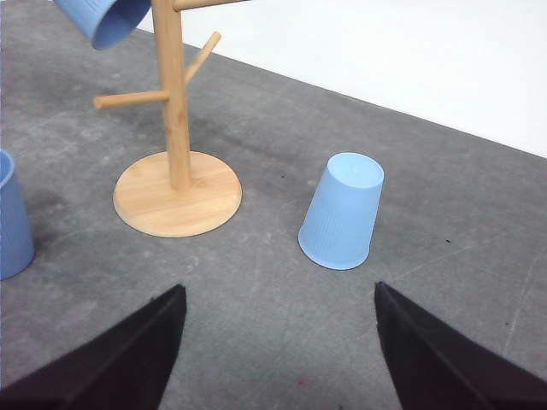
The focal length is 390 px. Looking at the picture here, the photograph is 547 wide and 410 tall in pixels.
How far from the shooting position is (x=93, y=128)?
22.01 inches

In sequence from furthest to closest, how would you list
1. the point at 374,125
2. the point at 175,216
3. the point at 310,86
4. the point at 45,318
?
the point at 310,86 → the point at 374,125 → the point at 175,216 → the point at 45,318

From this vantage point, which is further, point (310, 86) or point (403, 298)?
point (310, 86)

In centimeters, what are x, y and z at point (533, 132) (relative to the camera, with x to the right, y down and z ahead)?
(41.4, -11.7, 63.6)

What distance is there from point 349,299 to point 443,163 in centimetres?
31.3

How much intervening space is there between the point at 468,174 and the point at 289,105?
31.0 cm

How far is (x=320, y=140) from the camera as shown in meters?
0.61

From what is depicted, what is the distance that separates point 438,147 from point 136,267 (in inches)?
19.37

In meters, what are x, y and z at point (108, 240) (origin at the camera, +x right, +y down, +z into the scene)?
(-0.184, 0.039, 0.415)

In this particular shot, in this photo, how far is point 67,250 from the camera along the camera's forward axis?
400mm

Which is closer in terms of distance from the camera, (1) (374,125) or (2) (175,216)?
(2) (175,216)

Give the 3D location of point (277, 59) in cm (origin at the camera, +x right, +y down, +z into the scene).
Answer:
(-0.7, -28.0, 75.0)

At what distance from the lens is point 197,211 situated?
445 mm

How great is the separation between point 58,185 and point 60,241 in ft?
0.30

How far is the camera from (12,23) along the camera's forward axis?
0.79 meters

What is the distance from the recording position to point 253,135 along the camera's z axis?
594 mm

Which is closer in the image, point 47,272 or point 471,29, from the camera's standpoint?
point 47,272

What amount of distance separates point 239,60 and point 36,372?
78.2 cm

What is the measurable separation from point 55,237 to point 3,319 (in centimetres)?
9.7

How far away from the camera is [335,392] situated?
0.33 metres

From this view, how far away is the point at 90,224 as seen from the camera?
42.9cm

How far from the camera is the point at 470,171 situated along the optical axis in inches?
23.21

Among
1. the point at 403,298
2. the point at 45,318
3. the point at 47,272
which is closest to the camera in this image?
the point at 403,298
